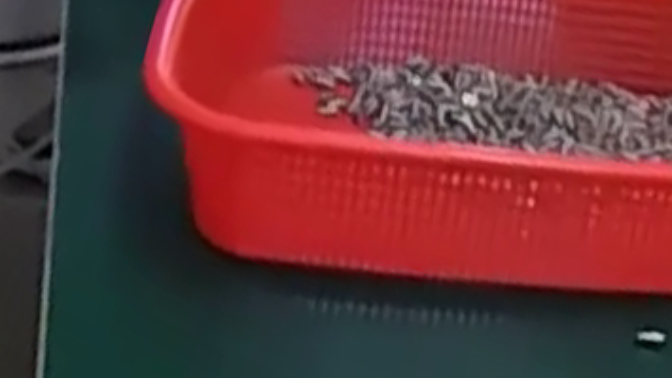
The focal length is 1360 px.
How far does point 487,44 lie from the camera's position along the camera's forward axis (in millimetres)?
670

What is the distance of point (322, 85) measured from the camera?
0.65 meters

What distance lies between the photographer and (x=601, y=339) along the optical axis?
522 millimetres

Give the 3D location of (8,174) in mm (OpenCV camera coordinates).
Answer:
(-436, -20, 1883)

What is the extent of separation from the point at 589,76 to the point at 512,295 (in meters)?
0.17

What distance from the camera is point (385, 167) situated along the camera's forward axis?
1.624 feet

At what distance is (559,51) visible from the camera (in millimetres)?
666

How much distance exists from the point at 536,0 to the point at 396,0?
68mm

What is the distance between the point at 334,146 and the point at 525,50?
21.3 cm

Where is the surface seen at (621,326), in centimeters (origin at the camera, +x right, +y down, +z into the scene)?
(11.0, 5.3, 52.1)

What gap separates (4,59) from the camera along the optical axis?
190.5 centimetres

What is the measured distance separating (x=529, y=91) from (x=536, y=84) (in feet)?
0.04

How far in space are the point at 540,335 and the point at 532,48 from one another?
0.19m

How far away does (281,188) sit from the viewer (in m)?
0.50

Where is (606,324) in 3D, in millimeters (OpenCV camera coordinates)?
(105, 53, 523)

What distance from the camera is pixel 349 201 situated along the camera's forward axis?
50.8 centimetres

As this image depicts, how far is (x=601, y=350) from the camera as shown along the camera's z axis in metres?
0.52

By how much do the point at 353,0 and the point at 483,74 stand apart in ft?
0.25
